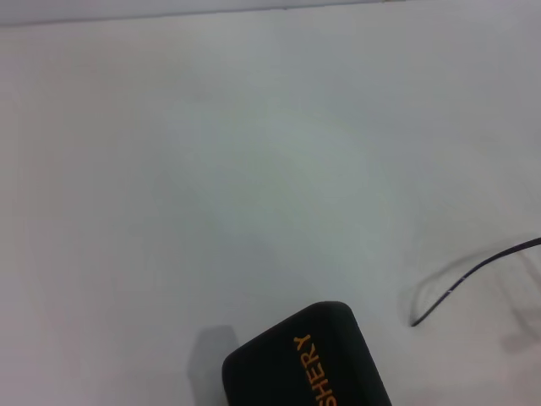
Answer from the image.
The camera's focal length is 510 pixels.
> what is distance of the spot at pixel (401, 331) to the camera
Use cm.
The spot at pixel (401, 331) sits about 30.9 centimetres away.
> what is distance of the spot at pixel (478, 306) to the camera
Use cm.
The spot at pixel (478, 306) sits about 34.4 centimetres away.
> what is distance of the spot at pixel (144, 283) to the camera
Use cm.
The spot at pixel (144, 283) sits about 26.5 centimetres away.
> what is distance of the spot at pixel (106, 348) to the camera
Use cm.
The spot at pixel (106, 348) sits about 24.1 centimetres away.
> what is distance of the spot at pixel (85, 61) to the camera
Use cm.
The spot at pixel (85, 61) sits about 33.5 centimetres away.
